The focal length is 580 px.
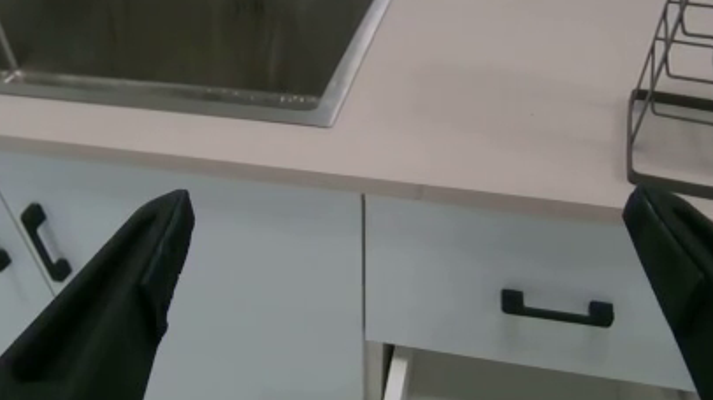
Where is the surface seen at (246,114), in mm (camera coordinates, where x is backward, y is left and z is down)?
(-549, 103, -78)

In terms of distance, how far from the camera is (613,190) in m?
0.455

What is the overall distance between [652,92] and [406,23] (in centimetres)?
31.2

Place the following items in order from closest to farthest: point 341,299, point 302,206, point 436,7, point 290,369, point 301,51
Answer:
1. point 302,206
2. point 341,299
3. point 290,369
4. point 436,7
5. point 301,51

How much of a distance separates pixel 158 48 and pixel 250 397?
56.3cm

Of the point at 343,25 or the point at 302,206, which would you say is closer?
the point at 302,206

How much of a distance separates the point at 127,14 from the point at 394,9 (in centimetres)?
43.0

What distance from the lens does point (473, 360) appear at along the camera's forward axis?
2.582ft

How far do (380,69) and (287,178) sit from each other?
0.666 feet

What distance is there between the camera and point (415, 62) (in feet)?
2.100

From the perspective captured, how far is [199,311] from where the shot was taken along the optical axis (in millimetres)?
645

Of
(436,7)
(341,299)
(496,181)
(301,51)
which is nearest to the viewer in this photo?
(496,181)

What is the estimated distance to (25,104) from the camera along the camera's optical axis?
56.8cm

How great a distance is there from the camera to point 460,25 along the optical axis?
723 mm

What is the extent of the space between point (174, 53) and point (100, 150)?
0.470 metres

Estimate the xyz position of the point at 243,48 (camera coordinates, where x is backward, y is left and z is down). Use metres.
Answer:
(-0.906, 0.174, -0.230)

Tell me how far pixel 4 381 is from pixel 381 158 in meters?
0.422

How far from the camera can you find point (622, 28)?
709 mm

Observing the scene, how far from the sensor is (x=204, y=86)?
950mm

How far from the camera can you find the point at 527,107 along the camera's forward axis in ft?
1.829

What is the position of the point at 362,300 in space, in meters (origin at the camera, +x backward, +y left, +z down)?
(-0.581, -0.006, 0.104)

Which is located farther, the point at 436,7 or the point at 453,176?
the point at 436,7
